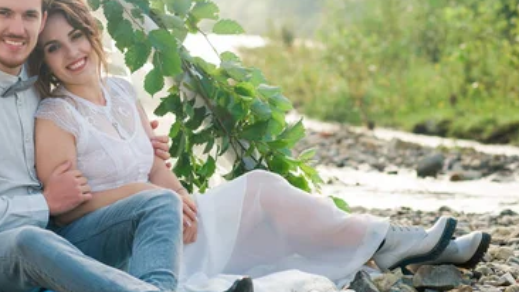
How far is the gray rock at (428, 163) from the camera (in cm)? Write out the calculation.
Endpoints: (417, 164), (444, 164)
Actual span ≈ 22.5 cm
Span in pixels = 444 − 417 = 27 px
Focal length ≈ 1030 px
Depth = focal length × actual span ÷ span in pixels = 1030 × 22.5 ÷ 27 = 858.3 cm
